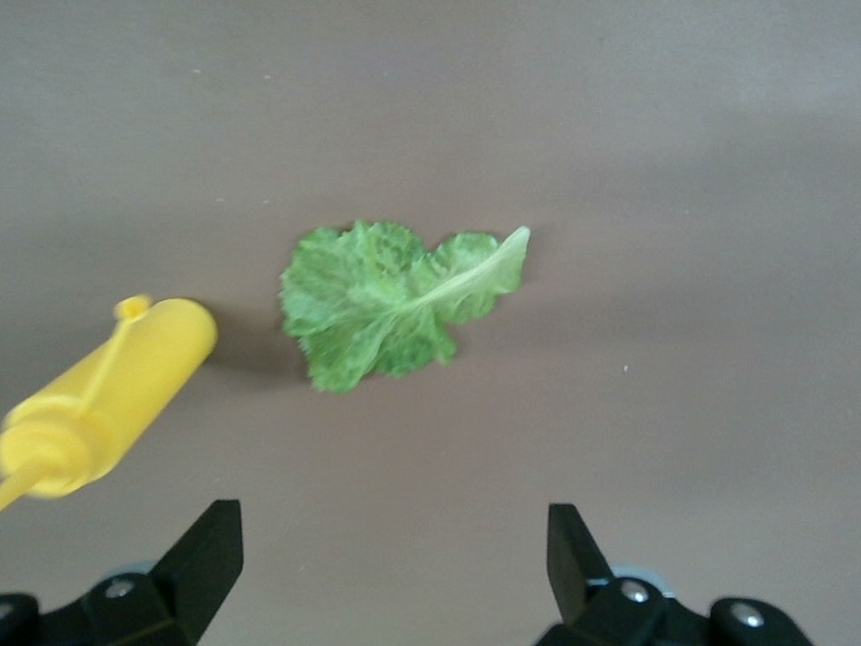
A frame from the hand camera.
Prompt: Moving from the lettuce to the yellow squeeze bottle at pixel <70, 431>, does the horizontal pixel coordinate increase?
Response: no

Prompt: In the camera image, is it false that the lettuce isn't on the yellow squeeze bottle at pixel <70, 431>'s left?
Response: no

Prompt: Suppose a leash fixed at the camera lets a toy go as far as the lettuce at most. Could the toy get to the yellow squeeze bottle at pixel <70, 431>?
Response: yes

